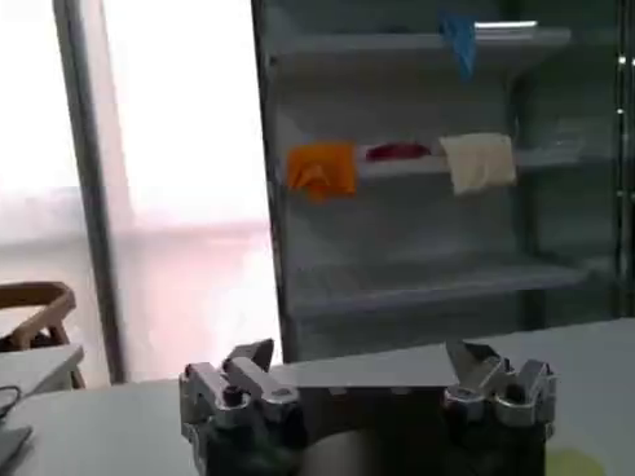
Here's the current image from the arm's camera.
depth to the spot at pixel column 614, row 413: 1.4ft
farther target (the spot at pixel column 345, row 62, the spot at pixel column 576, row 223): the spot at pixel column 576, row 223
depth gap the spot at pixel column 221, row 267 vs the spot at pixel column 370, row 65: 1.4ft
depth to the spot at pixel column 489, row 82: 5.1ft
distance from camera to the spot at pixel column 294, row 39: 3.8ft
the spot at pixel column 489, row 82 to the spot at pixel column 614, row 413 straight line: 4.6ft
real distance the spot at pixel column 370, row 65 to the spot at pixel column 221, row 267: 3.1ft
